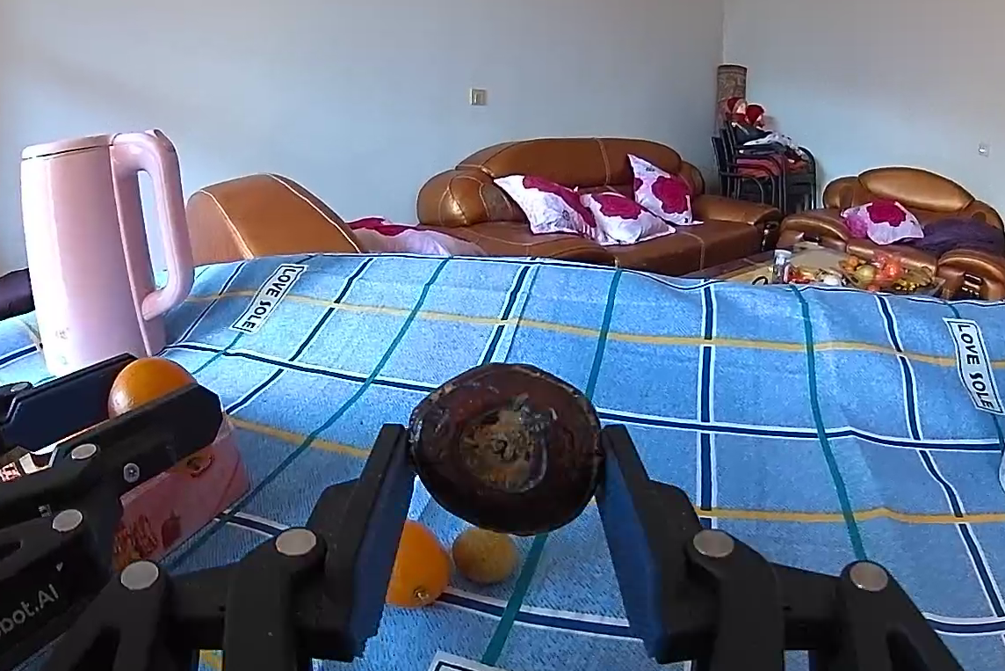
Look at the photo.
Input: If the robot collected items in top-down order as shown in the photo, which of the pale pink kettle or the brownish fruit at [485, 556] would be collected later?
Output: the brownish fruit
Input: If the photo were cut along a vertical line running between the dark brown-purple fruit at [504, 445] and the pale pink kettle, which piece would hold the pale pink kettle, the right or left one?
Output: left
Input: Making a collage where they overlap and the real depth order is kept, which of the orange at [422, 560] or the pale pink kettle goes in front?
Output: the orange
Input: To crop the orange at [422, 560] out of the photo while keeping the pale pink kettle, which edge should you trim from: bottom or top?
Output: bottom
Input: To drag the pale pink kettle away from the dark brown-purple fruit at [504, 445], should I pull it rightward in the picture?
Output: no
